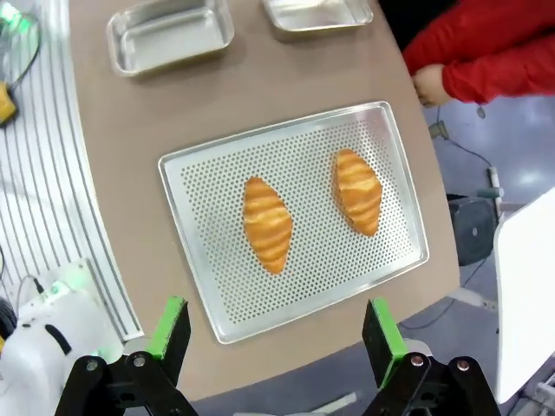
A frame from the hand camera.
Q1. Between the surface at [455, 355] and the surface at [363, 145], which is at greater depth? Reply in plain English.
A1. Of the surface at [455, 355] and the surface at [363, 145], the one sitting further away is the surface at [455, 355].

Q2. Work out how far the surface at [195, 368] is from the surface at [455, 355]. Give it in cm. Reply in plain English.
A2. The Euclidean distance from the surface at [195, 368] to the surface at [455, 355] measures 191.5 centimeters.

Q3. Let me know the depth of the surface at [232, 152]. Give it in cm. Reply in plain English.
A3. The surface at [232, 152] lies at roughly 47.3 centimeters from the camera.

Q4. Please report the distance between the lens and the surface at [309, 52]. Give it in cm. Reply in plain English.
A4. The surface at [309, 52] has a depth from the camera of 49.8 centimeters.

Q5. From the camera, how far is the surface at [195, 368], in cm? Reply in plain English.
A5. The surface at [195, 368] has a depth from the camera of 46.9 centimeters.

